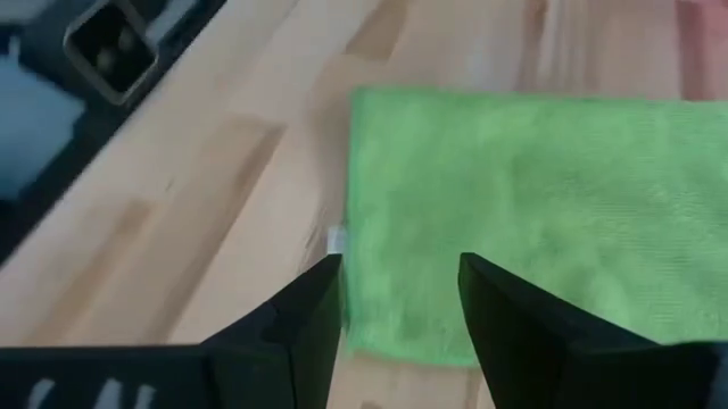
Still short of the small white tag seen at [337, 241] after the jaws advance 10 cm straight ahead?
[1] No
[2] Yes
1

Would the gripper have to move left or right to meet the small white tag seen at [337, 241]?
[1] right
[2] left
2

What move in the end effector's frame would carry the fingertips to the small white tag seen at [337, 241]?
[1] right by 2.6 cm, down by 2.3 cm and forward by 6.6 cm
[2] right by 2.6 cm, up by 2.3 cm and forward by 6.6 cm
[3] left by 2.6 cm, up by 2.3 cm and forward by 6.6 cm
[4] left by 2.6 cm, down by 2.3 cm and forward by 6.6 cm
4

